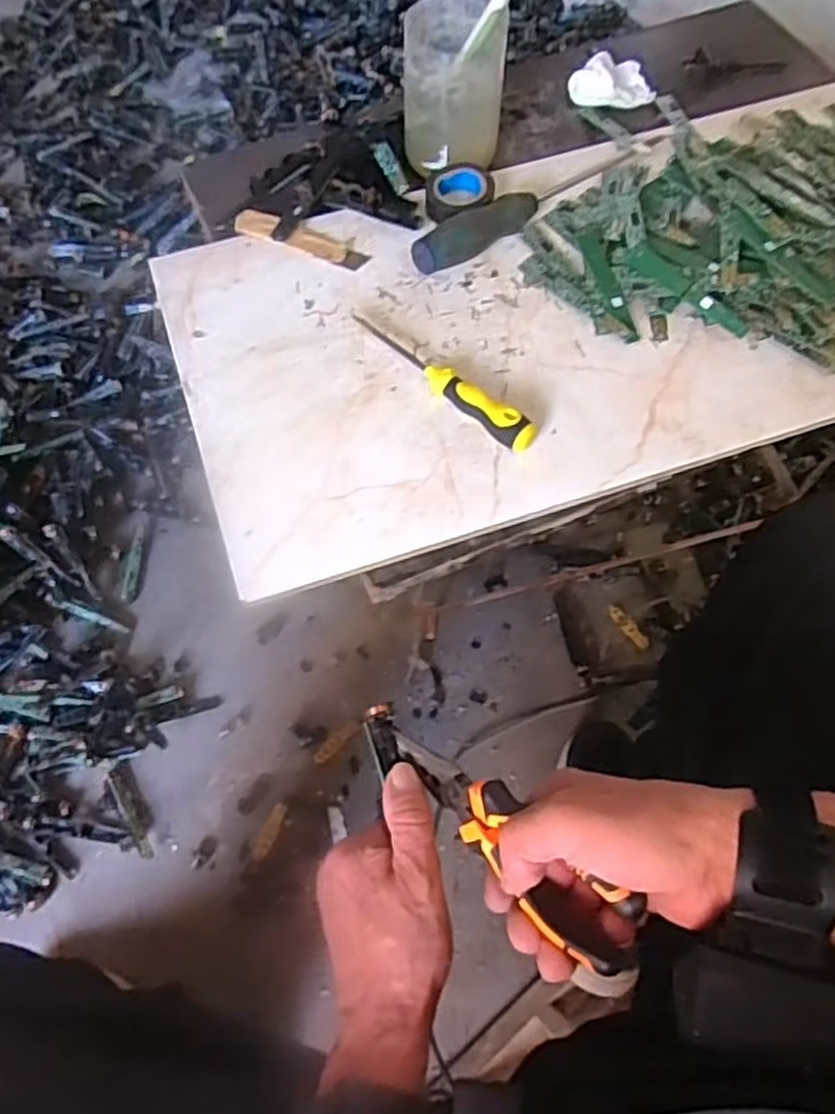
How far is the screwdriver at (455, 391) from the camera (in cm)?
49.4
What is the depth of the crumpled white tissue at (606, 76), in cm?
65.1
